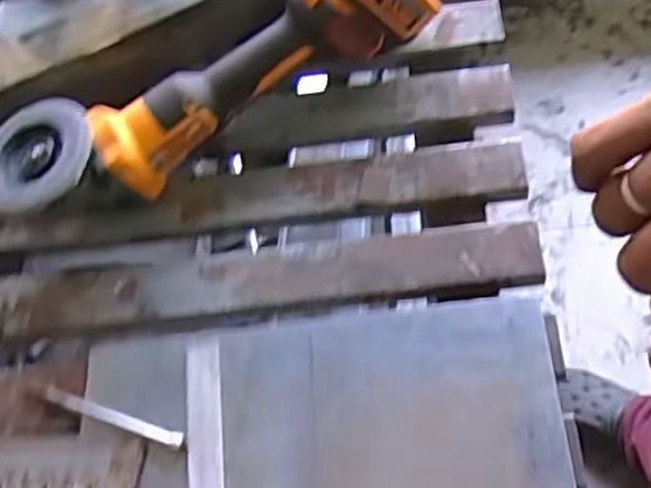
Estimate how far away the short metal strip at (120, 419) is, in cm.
55.6
